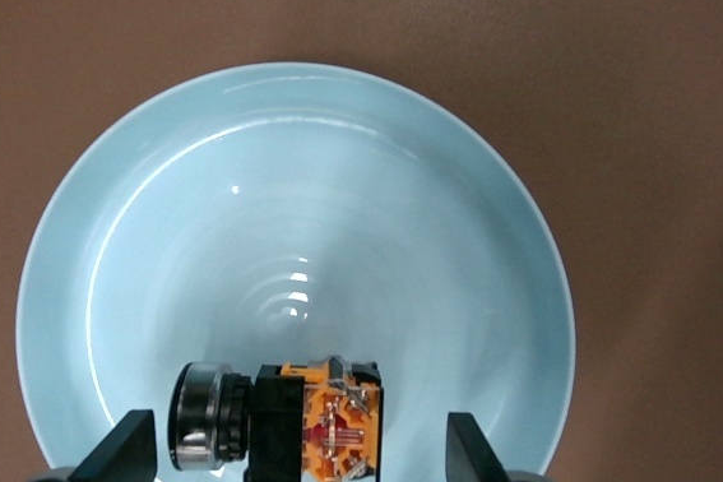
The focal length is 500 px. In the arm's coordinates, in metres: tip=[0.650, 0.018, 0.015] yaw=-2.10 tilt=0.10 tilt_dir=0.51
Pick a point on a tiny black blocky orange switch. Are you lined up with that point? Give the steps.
Tiny black blocky orange switch: pixel (279, 426)
Where the gripper would land: (300, 439)
Error right in the image ≈ -0.003 m
Error up in the image ≈ 0.010 m
Image right, in the arm's axes = (cos(yaw), sin(yaw)) = (cos(-2.10), sin(-2.10)) = (-0.505, -0.863)
Image up, in the arm's axes = (-sin(yaw), cos(yaw)) = (0.863, -0.505)
Move = error right × image right + error up × image up = -0.003 × (-0.505, -0.863) + 0.010 × (0.863, -0.505) = (0.010, -0.002) m
Goal = tip + move = (0.650, 0.018) + (0.010, -0.002) = (0.660, 0.016) m
Length of the move = √(0.010² + (-0.002)²) = 0.010 m
Lined up (within 0.02 m)? 0.010 < 0.02, so yes
